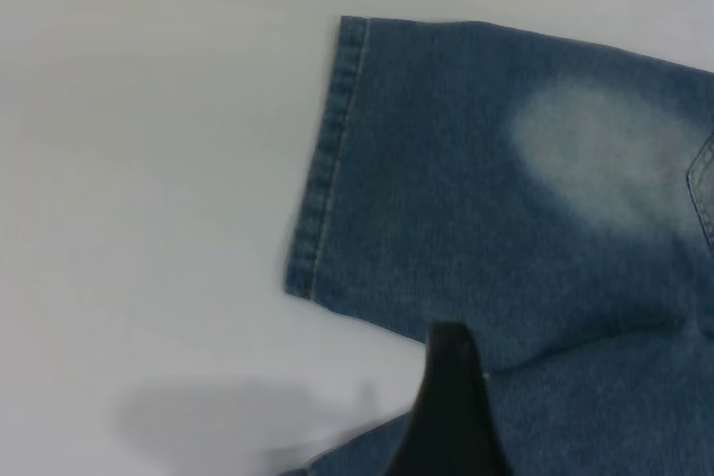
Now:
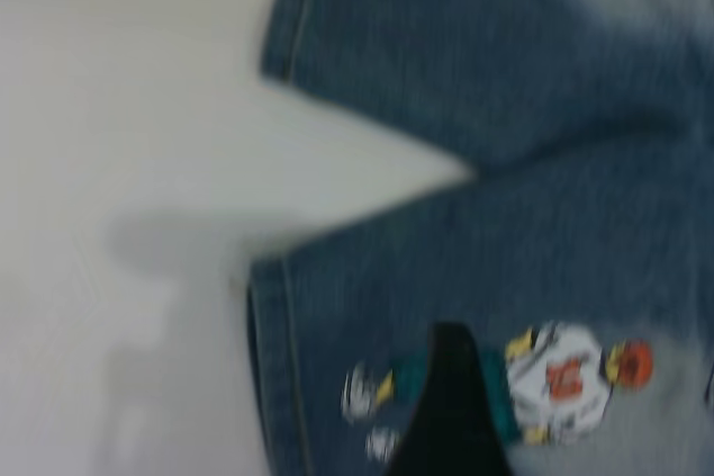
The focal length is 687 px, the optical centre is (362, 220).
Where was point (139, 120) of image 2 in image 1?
[174, 339]
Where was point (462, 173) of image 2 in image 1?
hidden
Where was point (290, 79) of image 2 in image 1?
[312, 291]
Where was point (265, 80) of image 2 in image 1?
[289, 294]
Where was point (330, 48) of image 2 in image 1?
[347, 263]
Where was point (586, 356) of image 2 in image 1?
out of view
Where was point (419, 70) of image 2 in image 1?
[429, 278]
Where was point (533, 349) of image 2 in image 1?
out of view
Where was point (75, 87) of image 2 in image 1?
[118, 311]
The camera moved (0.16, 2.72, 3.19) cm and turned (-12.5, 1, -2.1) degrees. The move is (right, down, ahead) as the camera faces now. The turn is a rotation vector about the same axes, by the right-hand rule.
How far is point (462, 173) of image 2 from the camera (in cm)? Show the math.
Same point in image 1: hidden, so can't triangulate
Depth ≈ 37.1 cm
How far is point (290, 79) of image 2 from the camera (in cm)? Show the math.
Same point in image 1: (312, 291)
Lens distortion: small
With the camera's turn undone = (312, 291) rotated by (12.5, -1, 2.1) degrees = (300, 138)
Parallax in y = 138 - 79 = 59 px
Pixels from centre = 138 - 220 = -82 px
Depth = (focal length · move down - pixels from centre · move ahead) / parallax = (687 · 2.72 - (-82) · 3.19) / 59 = (1868.64 - (-261.58)) / 59 = 2130.22 / 59 = 36.1 cm
